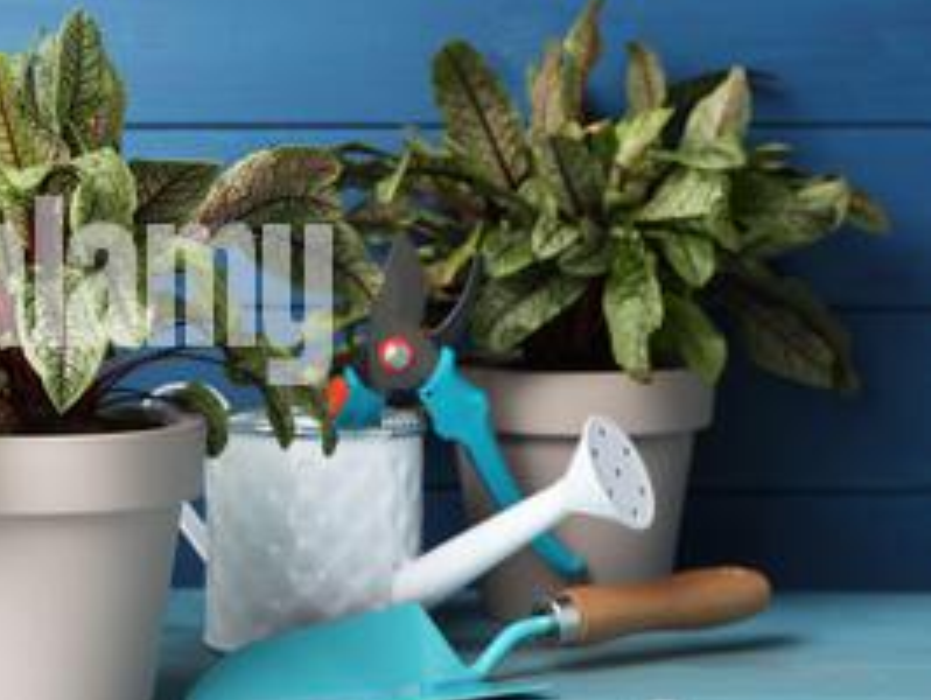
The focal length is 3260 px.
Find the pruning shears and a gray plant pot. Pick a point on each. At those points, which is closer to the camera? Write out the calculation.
Pruning shears: pixel (432, 386), depth ≈ 162.8 cm
Gray plant pot: pixel (43, 582), depth ≈ 140.8 cm
Comparison: 140.8 < 162.8
Answer: gray plant pot
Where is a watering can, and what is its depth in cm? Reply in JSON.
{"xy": [362, 491], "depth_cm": 160.9}
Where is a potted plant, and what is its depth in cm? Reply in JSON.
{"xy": [15, 355], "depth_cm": 142.7}
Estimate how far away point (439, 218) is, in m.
1.724
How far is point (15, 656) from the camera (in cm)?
141.8
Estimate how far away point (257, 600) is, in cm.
161.4
